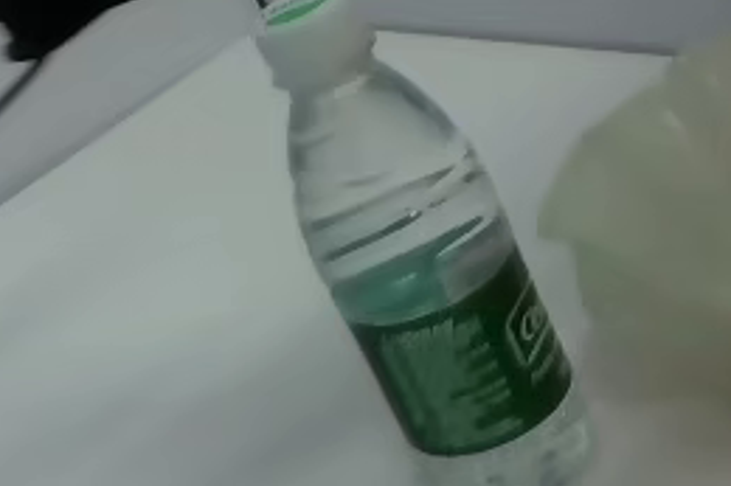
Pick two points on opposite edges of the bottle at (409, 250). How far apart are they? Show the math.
Physical span ~ 5.6 cm
Endpoints: (333, 289), (499, 206)
Span in the image = sqrt((499 - 333)**2 + (289 - 206)**2) = 186 px
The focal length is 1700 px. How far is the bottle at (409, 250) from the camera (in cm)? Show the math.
Distance from the camera = focal length * physical span / span in the image = 1700 * 5.6 / 186 = 51.2 cm
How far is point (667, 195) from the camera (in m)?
0.608
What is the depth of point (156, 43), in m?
1.043
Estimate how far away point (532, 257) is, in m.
0.682
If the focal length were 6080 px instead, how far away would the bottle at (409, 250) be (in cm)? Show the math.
Distance from the camera = focal length * physical span / span in the image = 6080 * 5.6 / 186 = 183.1 cm
